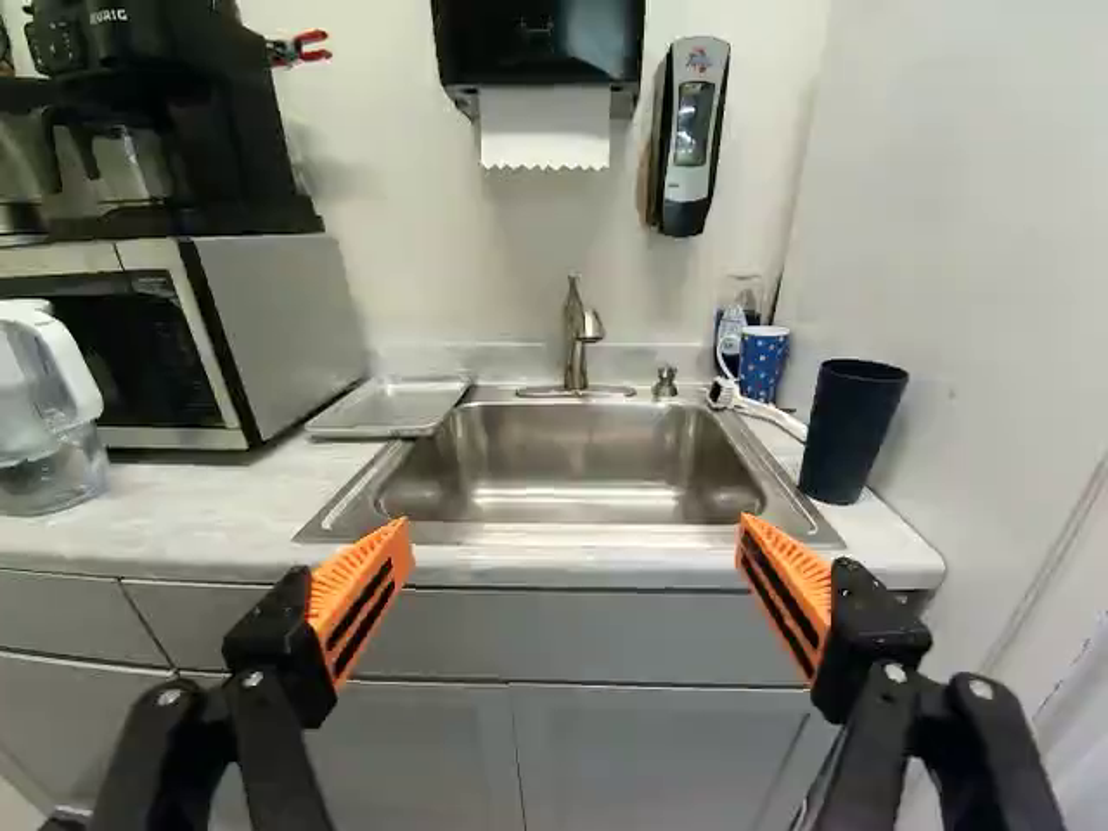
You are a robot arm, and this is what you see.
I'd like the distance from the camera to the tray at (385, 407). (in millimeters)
826 mm
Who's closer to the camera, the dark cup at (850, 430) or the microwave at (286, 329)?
The dark cup
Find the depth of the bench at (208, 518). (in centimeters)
51.9 cm
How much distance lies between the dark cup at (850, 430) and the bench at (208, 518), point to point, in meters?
0.798 m
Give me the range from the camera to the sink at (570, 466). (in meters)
0.902 m
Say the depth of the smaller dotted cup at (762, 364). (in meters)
0.788 m
